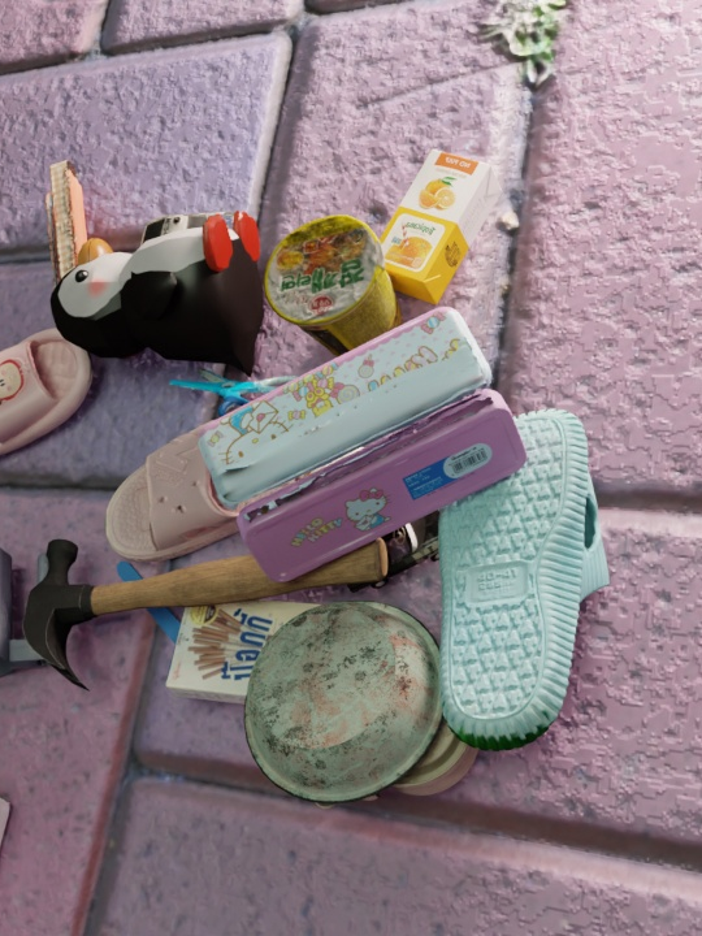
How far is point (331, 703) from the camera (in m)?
0.832
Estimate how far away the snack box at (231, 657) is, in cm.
93.2
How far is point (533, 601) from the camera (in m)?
0.821
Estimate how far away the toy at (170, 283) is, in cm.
105.7
